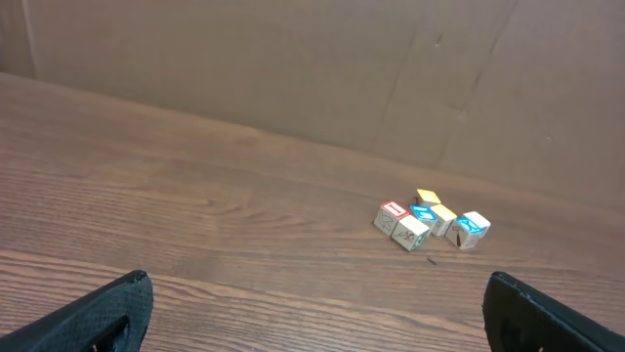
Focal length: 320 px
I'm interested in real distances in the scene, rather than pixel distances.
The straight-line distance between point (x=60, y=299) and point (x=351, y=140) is 0.503 meters.
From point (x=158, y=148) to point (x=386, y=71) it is 0.400 meters.
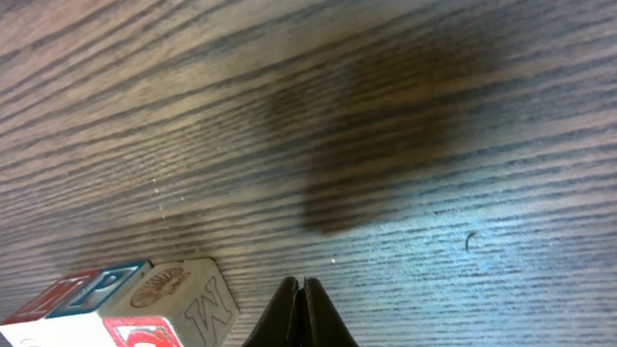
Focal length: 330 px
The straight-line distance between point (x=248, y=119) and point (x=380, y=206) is 0.048 meters.
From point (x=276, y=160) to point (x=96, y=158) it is 0.072 meters.
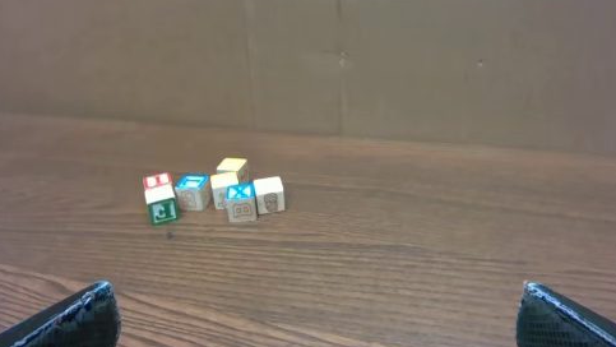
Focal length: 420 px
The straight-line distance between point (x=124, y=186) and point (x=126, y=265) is 0.170 meters.
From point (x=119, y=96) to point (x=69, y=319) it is 0.768 meters.
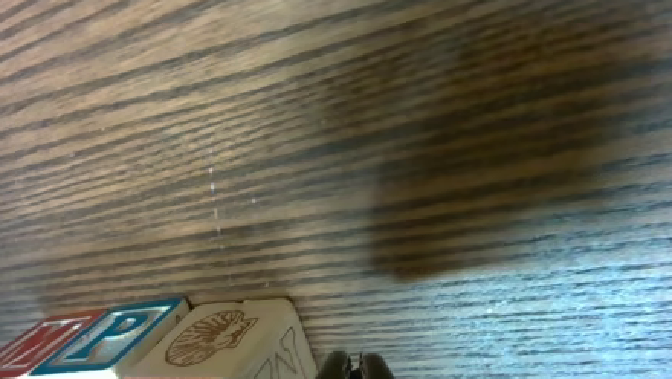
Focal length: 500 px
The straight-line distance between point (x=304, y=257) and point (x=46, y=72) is 0.077 meters.
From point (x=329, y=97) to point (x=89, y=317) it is 0.100 meters.
